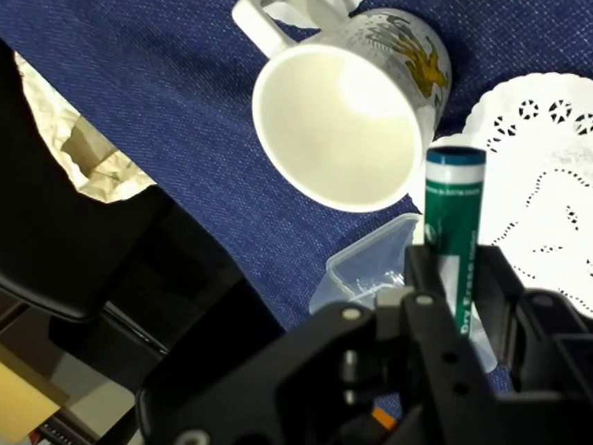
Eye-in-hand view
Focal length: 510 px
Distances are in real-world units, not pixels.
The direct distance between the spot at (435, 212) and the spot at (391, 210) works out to 24.1 cm.
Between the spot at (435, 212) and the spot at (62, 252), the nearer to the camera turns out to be the spot at (435, 212).
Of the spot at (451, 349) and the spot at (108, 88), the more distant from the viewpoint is the spot at (108, 88).
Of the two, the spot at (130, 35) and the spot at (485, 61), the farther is the spot at (130, 35).
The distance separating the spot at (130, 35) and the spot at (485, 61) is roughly 26.9 cm.
